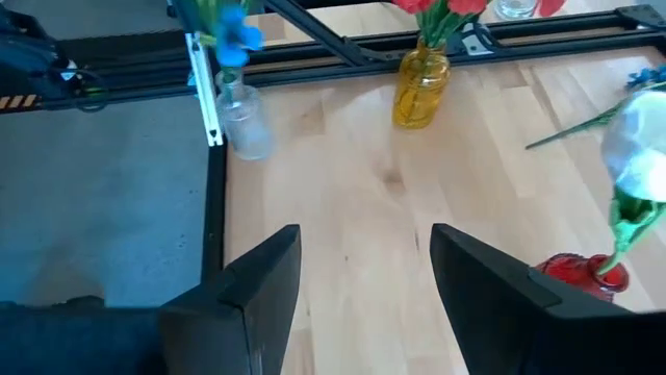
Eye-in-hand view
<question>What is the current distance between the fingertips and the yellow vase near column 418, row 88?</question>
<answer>~14.7 in</answer>
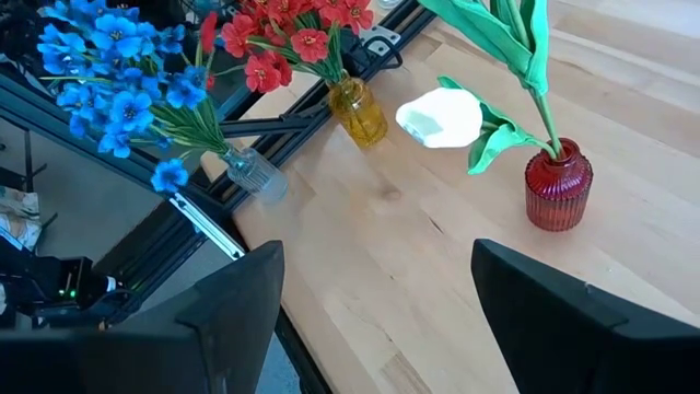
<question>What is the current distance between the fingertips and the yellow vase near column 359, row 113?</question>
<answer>~16.8 in</answer>
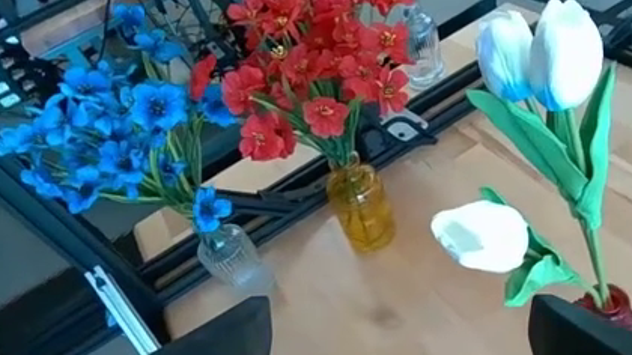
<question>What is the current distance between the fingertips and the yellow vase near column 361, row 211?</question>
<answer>~17.5 in</answer>
